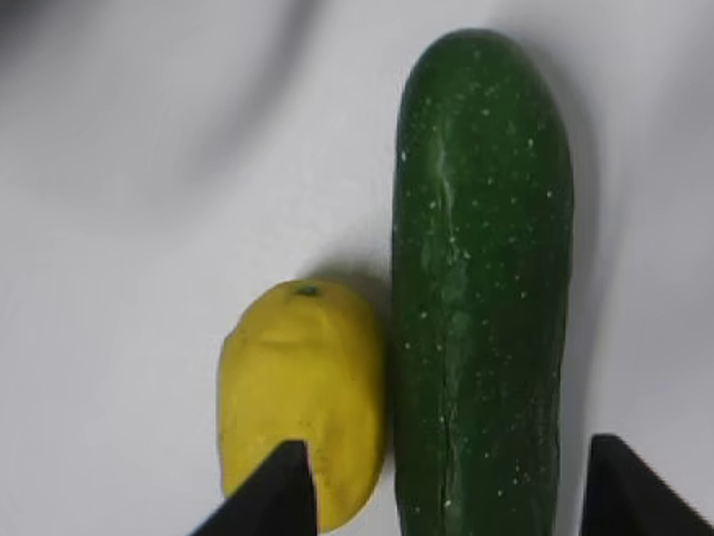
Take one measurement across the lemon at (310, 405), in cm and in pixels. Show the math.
True span ~ 4.0 cm
Opposite edges: (218, 405), (384, 405)
Apparent span = 384 - 218 = 166 px
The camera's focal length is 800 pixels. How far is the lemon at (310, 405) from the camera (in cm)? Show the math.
Depth = focal length * true span / apparent span = 800 * 4.0 / 166 = 19.3 cm
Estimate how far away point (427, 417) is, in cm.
18.5
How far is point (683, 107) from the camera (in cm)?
20.6
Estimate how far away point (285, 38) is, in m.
0.218
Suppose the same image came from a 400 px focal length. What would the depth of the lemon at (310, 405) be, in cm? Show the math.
Depth = focal length * true span / apparent span = 400 * 4.0 / 166 = 9.6 cm
